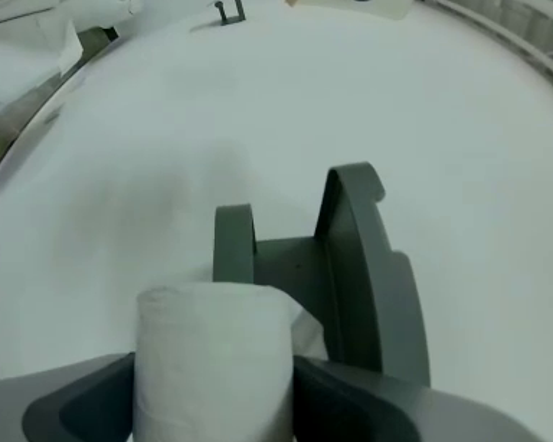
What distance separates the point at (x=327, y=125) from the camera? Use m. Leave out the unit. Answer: 0.285
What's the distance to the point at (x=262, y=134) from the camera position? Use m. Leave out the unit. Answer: 0.278
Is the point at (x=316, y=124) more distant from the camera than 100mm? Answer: Yes
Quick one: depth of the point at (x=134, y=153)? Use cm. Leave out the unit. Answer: 26.2
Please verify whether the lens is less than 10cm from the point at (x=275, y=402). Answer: Yes
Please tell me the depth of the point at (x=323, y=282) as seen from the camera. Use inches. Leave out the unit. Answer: 6.9
